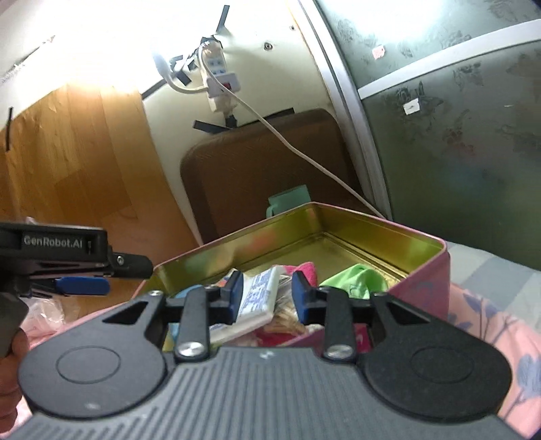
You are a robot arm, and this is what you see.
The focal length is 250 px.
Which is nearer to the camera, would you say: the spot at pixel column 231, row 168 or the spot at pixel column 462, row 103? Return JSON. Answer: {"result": "spot at pixel column 462, row 103"}
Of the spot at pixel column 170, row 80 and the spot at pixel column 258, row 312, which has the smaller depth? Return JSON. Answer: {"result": "spot at pixel column 258, row 312"}
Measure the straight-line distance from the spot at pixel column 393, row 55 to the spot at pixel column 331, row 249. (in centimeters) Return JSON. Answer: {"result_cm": 34.4}
